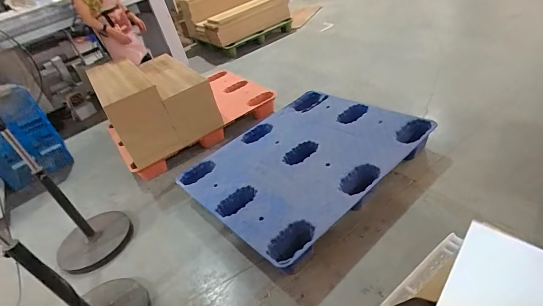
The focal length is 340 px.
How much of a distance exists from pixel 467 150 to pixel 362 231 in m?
0.850

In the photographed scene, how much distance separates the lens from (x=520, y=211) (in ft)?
4.850

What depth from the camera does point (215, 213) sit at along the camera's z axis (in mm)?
1730

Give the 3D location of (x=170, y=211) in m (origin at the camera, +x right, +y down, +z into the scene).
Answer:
(-0.598, 0.347, 2.025)

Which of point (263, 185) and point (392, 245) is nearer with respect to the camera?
point (392, 245)

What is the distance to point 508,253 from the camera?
1.558 ft

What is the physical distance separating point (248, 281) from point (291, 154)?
2.435ft

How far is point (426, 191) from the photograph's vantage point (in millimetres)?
1663

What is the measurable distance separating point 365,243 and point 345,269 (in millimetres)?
149

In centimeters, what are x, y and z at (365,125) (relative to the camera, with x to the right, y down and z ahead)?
(55.7, -16.0, 201.4)

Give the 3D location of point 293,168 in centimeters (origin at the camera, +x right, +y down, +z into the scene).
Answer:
(11.9, 8.5, 184.0)

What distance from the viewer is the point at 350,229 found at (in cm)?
156.2

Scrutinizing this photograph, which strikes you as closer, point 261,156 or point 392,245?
point 392,245

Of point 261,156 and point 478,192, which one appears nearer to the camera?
point 478,192

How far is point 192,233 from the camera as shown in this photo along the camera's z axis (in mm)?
1858

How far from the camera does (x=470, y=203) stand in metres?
1.565

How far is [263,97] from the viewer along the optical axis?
2587mm

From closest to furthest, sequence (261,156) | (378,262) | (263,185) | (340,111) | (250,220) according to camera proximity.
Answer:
(378,262) < (250,220) < (263,185) < (261,156) < (340,111)

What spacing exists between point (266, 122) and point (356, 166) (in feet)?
2.545

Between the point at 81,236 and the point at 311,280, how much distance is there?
4.110ft

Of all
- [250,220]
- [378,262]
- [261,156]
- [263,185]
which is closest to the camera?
[378,262]

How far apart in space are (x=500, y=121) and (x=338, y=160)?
1.111 metres

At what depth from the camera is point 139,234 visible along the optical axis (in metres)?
2.015
